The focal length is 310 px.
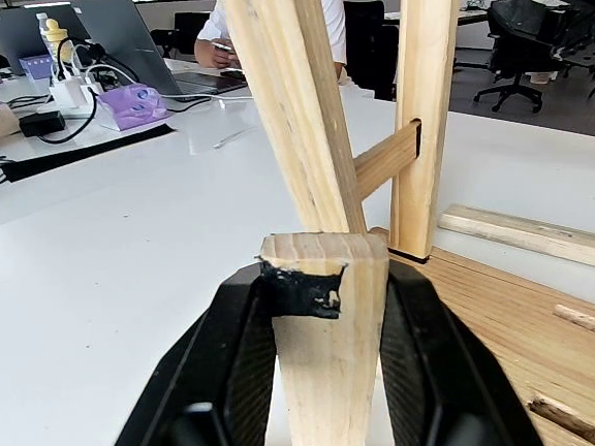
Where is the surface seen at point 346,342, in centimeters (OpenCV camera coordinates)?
(1.3, 3.2, 8.2)

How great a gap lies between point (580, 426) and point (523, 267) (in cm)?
15.8

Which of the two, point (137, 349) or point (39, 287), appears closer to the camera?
point (137, 349)

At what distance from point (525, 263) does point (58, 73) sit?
104.4cm

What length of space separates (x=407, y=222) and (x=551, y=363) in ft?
0.454

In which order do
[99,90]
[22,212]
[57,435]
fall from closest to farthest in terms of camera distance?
[57,435] → [22,212] → [99,90]

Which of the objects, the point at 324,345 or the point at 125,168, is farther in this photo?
the point at 125,168

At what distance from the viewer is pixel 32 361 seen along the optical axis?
9.61 inches

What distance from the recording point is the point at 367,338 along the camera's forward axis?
81 millimetres

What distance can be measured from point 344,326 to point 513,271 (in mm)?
285

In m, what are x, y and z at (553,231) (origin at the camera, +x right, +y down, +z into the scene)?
(0.255, 0.009, 0.298)

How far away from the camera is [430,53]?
217 millimetres

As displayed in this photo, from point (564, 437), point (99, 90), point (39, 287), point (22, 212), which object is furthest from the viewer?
point (99, 90)

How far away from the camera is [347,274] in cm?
7.4

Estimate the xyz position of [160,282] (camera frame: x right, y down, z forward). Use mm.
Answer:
(-131, 58, 309)

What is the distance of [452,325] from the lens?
0.200 ft

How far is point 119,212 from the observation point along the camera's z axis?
1.397 ft

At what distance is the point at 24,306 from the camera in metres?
0.295

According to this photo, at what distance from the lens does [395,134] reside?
0.713 ft

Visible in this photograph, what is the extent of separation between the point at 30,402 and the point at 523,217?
0.488m

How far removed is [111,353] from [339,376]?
8.98 inches

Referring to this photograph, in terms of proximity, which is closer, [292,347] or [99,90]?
[292,347]

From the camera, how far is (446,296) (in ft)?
0.773
